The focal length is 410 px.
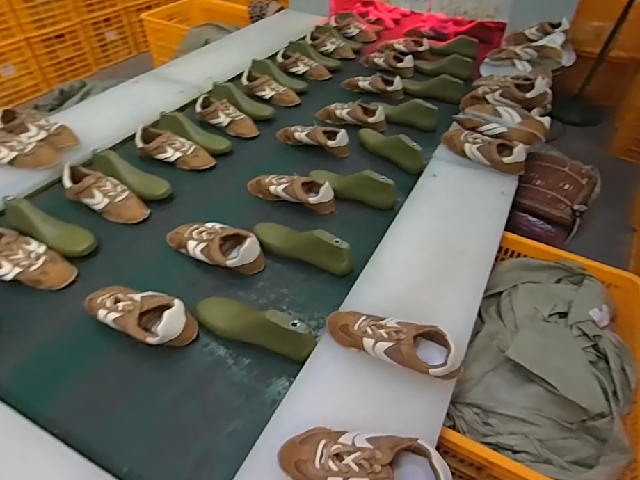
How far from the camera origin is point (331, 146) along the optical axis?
3.956ft

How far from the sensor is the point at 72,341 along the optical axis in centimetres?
79.4

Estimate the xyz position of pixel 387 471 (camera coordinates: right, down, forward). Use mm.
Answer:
(88, 301, 528)

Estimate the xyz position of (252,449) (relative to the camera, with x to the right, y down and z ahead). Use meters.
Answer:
(-0.099, 0.311, 0.615)

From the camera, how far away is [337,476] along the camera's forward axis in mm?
537

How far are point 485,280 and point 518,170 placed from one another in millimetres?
418

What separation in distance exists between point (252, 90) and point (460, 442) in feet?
4.157

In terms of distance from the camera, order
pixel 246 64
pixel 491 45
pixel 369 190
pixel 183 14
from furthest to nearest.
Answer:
pixel 183 14
pixel 491 45
pixel 246 64
pixel 369 190

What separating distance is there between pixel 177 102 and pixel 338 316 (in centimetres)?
108.5

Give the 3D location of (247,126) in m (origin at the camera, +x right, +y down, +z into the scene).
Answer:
(-0.223, -0.355, 1.294)

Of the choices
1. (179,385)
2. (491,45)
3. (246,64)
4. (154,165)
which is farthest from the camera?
(491,45)

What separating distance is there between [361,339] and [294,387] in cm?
13.4

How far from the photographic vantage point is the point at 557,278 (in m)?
1.076

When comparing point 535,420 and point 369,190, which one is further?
point 369,190

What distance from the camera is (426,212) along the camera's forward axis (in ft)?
3.077

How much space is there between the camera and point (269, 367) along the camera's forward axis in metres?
0.737

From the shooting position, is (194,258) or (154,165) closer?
(194,258)

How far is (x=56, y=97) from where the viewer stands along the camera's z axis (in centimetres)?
167.0

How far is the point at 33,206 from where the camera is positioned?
958 millimetres

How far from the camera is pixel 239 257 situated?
2.826 ft

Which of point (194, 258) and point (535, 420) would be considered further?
point (194, 258)

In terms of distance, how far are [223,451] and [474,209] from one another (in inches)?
28.89

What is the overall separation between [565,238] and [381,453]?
42.85 inches
